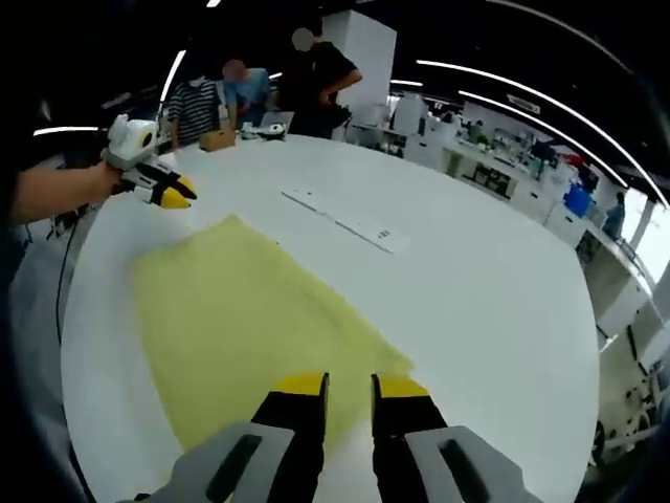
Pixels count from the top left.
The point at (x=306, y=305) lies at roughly 230 millimeters from the camera.
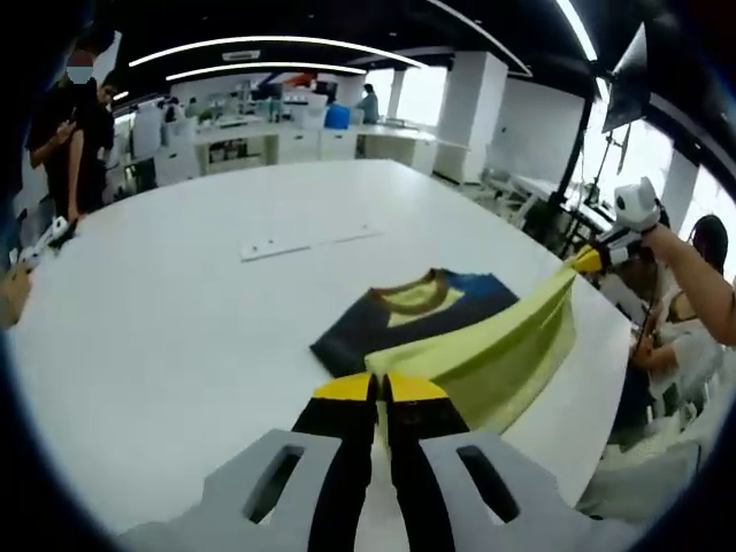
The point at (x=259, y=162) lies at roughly 3588 millimeters from the camera.
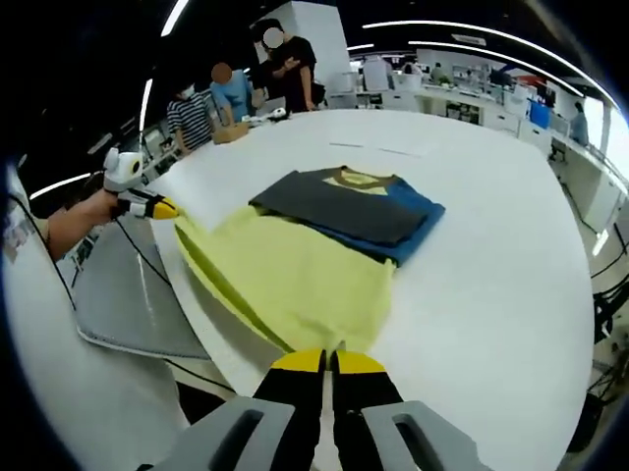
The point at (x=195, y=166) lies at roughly 894 millimeters from the camera.
